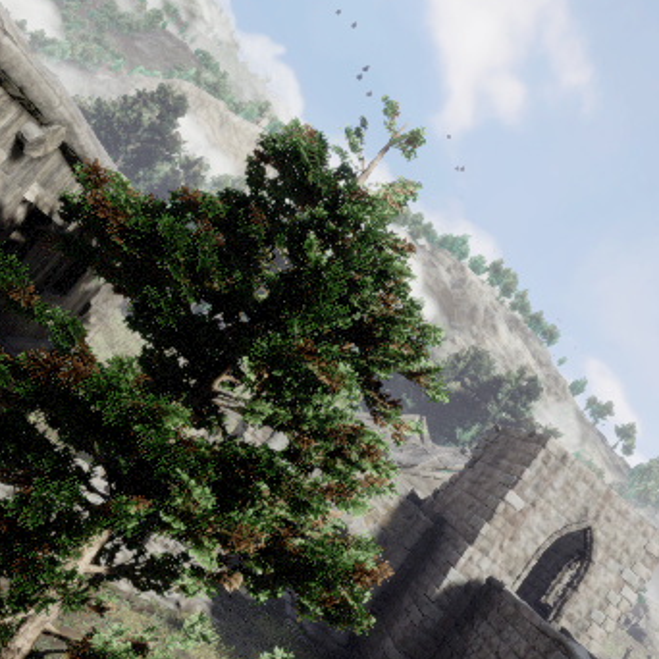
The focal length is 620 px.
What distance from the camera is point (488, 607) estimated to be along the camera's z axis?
1650 centimetres

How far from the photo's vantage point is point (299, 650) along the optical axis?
18.6 meters

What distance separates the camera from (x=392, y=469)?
723 centimetres

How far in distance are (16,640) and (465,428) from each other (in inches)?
1981

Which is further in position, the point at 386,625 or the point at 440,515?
the point at 440,515

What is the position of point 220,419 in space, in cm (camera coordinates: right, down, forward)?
(-150, 136, 926)

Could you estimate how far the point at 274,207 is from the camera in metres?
8.28

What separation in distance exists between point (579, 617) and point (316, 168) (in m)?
17.6

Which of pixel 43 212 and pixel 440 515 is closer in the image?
pixel 43 212

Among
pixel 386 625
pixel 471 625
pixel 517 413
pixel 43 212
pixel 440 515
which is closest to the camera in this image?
pixel 43 212

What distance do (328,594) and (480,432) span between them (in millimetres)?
49352

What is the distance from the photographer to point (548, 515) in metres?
18.0

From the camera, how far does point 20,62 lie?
20.1ft

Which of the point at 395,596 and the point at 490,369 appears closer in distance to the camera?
the point at 395,596

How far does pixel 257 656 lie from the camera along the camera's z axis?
16268 millimetres

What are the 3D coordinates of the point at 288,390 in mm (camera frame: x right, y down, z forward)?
(-374, 655, 6415)

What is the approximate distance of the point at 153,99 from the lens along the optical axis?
6222 centimetres

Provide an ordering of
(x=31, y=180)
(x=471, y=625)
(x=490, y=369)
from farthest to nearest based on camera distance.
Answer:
(x=490, y=369), (x=471, y=625), (x=31, y=180)

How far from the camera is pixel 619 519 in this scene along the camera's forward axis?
18.2 metres

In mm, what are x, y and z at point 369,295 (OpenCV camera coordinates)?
(501, -345, 7142)

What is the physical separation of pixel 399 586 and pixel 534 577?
6.86 meters

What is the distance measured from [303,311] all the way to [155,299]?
1.51 metres

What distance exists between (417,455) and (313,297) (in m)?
25.6
